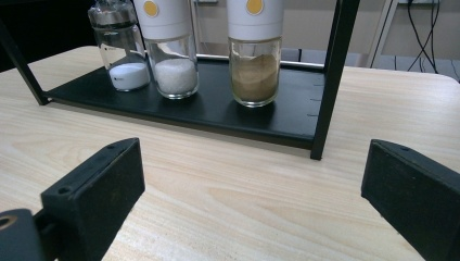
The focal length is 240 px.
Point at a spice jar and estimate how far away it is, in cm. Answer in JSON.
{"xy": [256, 15], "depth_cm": 22.4}
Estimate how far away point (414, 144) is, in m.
0.24
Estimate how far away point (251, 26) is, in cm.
23.1
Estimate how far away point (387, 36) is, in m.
1.32
